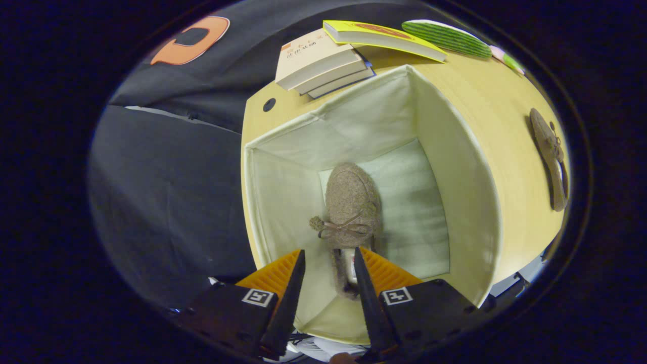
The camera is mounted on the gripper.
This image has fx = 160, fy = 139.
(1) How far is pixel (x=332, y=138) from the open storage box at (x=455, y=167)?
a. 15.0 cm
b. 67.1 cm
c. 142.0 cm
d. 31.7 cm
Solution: a
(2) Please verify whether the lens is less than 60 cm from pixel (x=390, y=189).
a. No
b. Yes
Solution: b
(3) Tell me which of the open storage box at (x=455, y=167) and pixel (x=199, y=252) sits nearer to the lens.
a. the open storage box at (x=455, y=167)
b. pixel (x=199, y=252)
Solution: a
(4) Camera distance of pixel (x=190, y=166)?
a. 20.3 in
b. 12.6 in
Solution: a
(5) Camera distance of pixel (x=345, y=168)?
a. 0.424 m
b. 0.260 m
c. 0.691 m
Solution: b
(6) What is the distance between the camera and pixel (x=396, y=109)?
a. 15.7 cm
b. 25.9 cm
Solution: a
